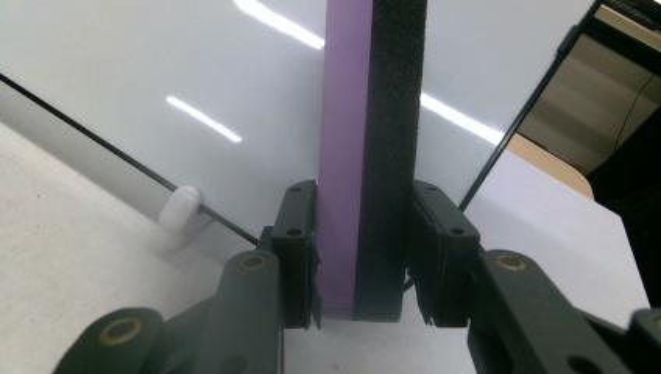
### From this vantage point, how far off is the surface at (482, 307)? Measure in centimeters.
The depth is 6.7 centimeters.

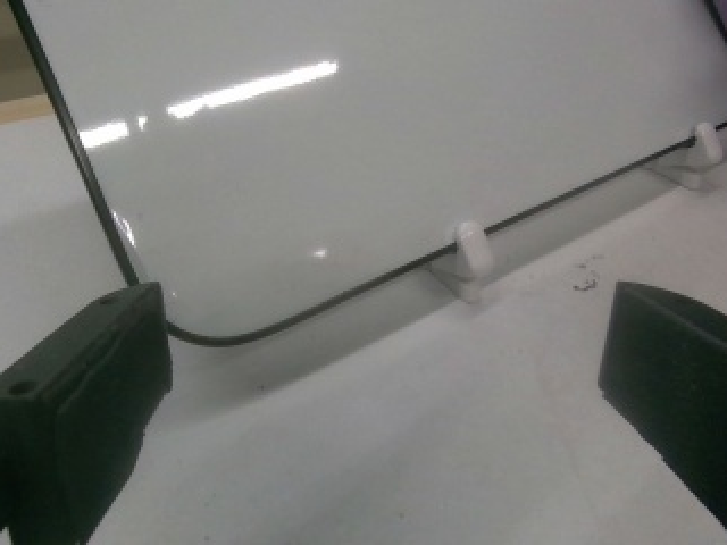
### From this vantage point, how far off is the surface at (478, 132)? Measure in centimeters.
The depth is 20.9 centimeters.

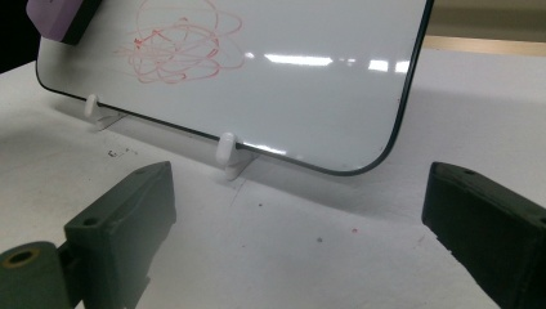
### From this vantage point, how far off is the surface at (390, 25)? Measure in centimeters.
The depth is 15.6 centimeters.

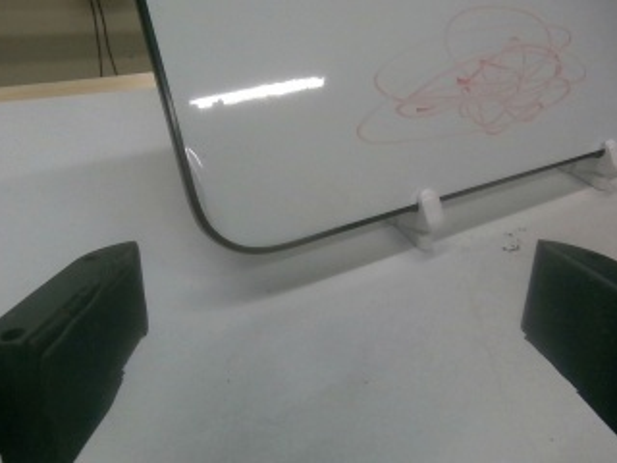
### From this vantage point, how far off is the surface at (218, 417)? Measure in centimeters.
The depth is 16.2 centimeters.

